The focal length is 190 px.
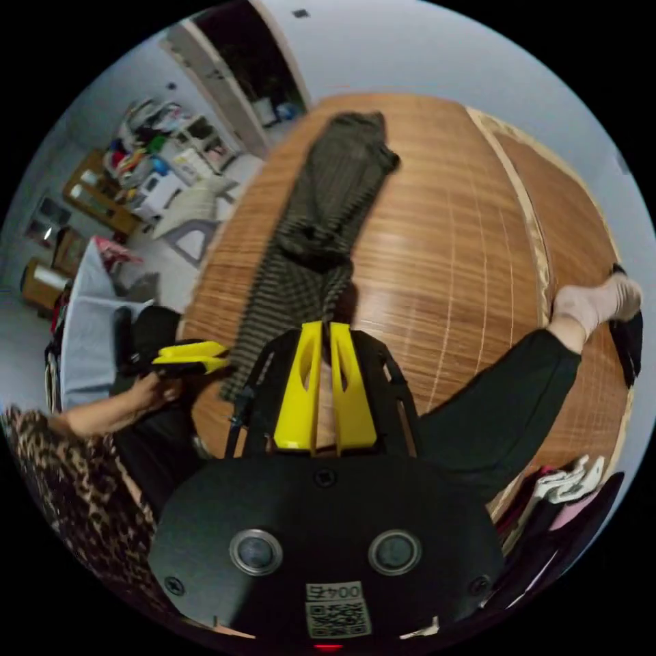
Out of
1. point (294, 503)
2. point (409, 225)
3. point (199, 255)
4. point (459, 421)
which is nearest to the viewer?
point (294, 503)

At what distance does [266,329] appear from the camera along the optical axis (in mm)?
362

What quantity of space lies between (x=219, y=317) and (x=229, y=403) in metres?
0.20

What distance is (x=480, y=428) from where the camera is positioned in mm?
252

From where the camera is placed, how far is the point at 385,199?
1.209 ft

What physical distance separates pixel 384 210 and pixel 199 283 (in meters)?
0.50

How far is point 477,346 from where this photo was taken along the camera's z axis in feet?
0.92

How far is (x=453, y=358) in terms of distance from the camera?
11.44 inches

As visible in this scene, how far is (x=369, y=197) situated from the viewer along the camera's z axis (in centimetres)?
36.7

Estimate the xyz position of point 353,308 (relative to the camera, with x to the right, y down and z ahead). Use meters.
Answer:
(0.044, -0.046, 0.342)

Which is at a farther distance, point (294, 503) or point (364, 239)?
point (364, 239)

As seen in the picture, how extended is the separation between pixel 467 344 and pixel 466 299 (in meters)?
0.08

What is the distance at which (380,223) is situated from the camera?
1.180 ft

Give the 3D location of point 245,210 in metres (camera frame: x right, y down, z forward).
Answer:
(-0.240, -0.353, 0.456)

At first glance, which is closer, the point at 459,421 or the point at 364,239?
the point at 459,421

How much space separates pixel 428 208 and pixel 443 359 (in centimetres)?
32.6

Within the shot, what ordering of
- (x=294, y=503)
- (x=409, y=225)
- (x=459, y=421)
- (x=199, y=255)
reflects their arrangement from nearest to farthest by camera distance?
(x=294, y=503), (x=459, y=421), (x=409, y=225), (x=199, y=255)

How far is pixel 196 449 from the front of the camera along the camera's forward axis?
0.36 metres

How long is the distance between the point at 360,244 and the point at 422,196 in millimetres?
211

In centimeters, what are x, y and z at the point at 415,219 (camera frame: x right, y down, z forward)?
(18.6, -24.6, 34.4)

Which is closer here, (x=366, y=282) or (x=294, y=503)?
(x=294, y=503)

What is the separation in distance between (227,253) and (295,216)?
0.20 metres

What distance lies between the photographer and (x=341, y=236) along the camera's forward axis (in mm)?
363
